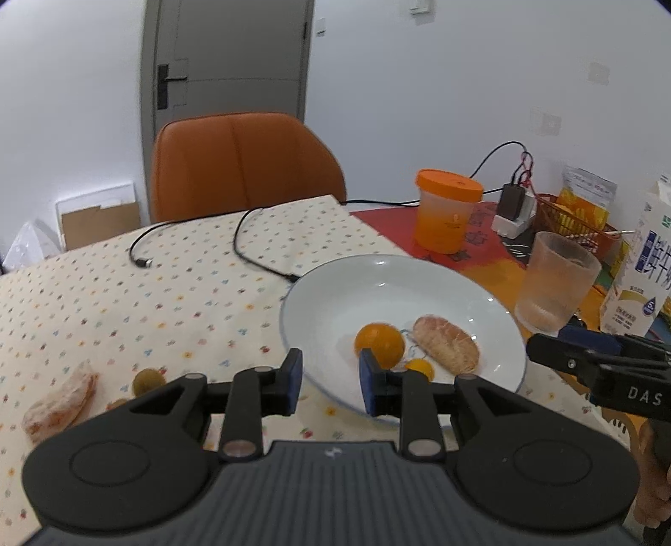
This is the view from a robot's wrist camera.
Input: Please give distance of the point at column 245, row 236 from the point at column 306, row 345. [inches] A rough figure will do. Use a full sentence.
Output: The point at column 306, row 345 lies at a distance from the point at column 245, row 236 of about 10 inches.
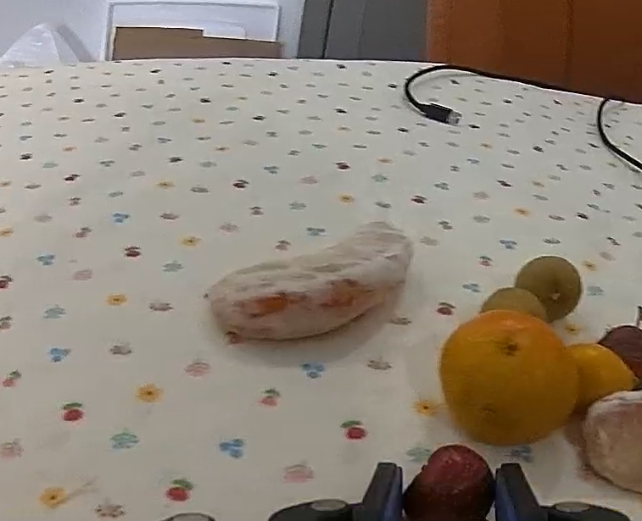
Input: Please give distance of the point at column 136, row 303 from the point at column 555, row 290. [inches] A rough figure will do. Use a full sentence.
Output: The point at column 555, row 290 lies at a distance from the point at column 136, row 303 of about 6 inches.
